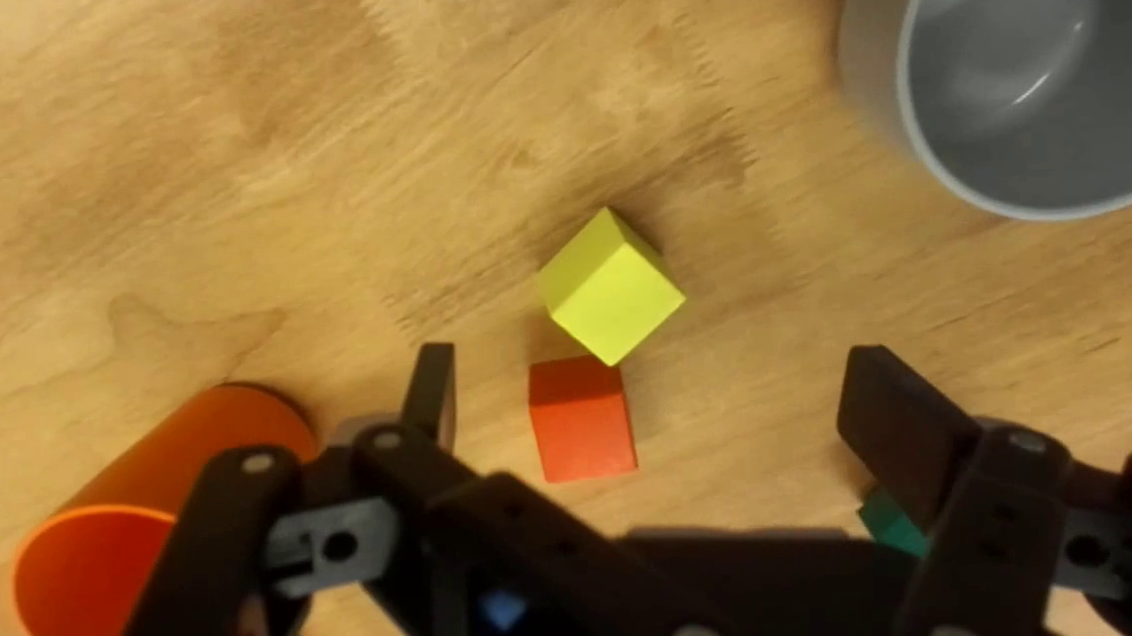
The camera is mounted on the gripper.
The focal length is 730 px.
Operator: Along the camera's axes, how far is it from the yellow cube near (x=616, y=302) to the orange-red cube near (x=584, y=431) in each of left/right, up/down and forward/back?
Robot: Left: 0.8 centimeters / down: 4.4 centimeters / forward: 2.3 centimeters
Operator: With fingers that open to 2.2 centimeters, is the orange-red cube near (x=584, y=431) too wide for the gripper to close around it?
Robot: Yes
